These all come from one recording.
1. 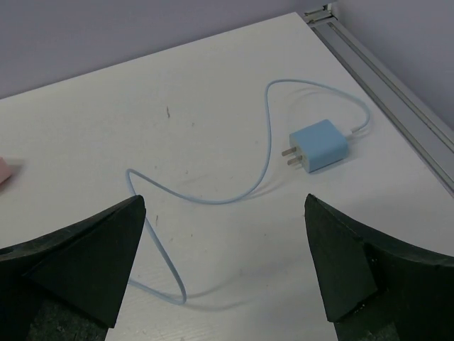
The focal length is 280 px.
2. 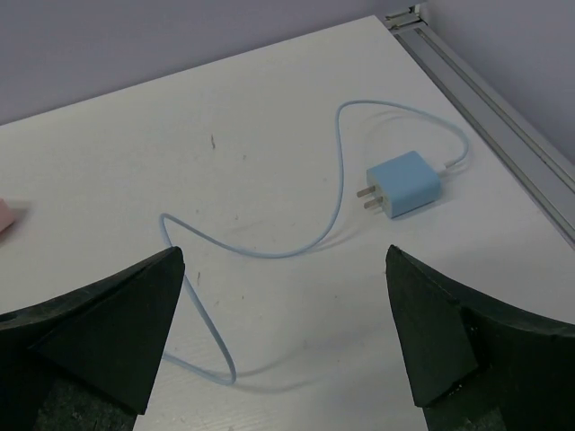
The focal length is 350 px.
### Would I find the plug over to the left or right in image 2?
Right.

